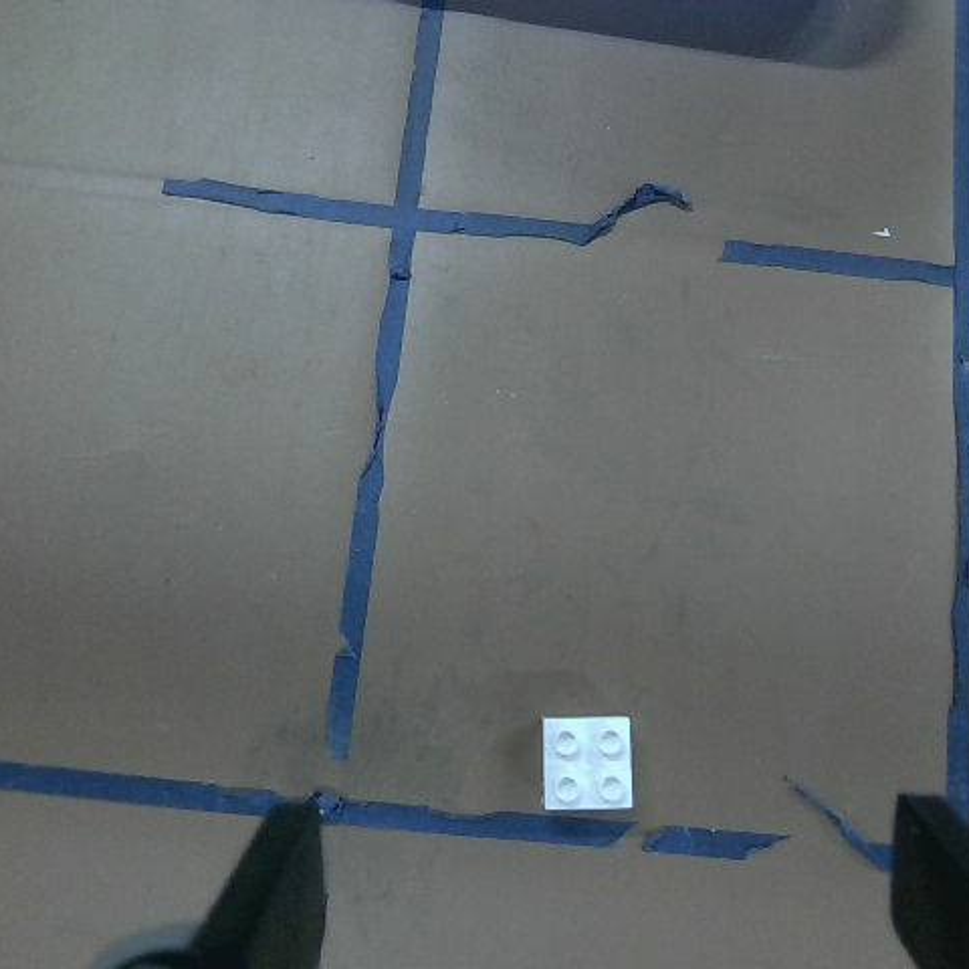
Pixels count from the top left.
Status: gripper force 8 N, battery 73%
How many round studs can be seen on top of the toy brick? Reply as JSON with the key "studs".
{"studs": 4}

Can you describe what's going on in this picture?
A camera looks down on a brownish surface marked with strips of worn, torn blue tape. A white toy brick sits near the bottom, and dark, blurry gripper fingers show at the lower left and right. Part of a dark, rounded object is visible along the top edge.

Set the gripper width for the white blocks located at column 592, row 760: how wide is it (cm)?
3.3

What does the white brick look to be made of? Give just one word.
Plastic

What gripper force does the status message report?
The reported gripper force is 8 N.

